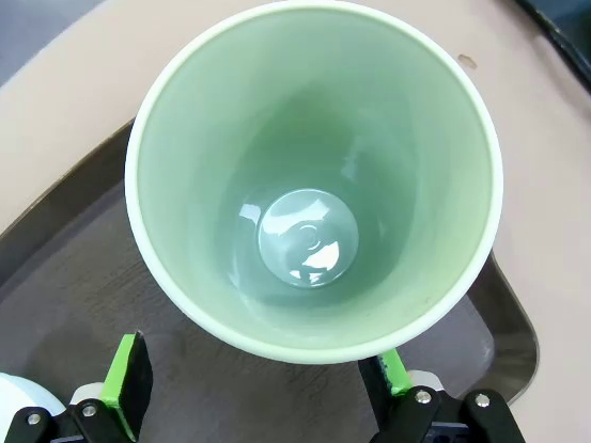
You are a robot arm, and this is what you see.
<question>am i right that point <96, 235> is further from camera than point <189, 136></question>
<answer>yes</answer>
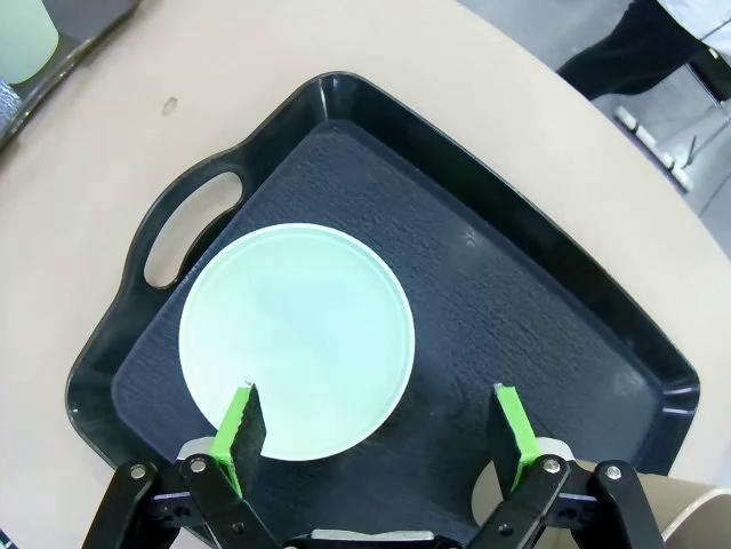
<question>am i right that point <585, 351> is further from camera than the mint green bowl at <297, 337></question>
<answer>yes</answer>
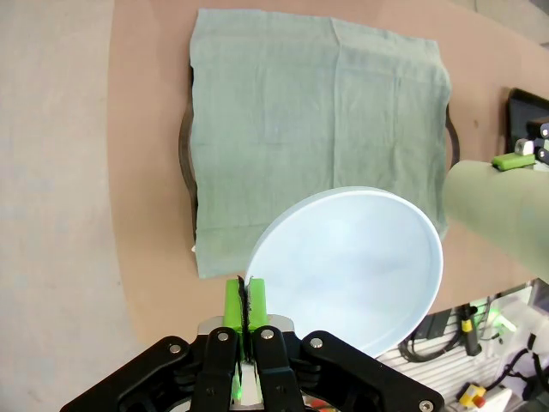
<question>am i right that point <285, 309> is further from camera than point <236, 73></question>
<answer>no</answer>
